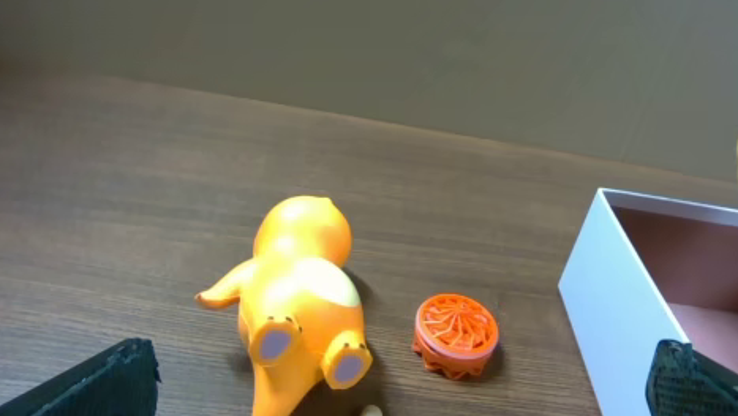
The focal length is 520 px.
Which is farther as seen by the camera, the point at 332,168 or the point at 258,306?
the point at 332,168

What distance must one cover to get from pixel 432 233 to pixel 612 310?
0.170 metres

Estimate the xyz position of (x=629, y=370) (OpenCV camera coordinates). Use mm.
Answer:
(142, 88, 272)

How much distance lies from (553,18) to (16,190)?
527 millimetres

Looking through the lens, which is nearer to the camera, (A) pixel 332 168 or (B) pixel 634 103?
(A) pixel 332 168

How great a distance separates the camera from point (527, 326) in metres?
0.357

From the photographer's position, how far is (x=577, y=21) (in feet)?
1.761

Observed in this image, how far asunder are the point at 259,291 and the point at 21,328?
15.2cm

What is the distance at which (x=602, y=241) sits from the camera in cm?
32.5

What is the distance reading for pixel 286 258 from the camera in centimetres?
28.5

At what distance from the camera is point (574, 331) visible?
357mm

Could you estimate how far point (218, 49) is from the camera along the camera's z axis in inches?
23.67

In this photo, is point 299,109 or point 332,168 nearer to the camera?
point 332,168

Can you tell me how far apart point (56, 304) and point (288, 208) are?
149 millimetres

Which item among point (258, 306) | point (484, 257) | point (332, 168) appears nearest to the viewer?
point (258, 306)

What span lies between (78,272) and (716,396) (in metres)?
0.364

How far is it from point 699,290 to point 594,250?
117 millimetres

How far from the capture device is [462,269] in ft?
1.315

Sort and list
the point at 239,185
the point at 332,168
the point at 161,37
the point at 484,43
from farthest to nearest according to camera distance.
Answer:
the point at 161,37
the point at 484,43
the point at 332,168
the point at 239,185

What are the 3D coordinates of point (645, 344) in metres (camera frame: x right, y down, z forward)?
(0.144, 0.071, 0.260)

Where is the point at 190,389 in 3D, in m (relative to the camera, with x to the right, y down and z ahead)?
(-0.095, 0.097, 0.285)

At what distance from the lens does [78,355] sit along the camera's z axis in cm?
29.5

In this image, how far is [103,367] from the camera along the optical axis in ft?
0.276
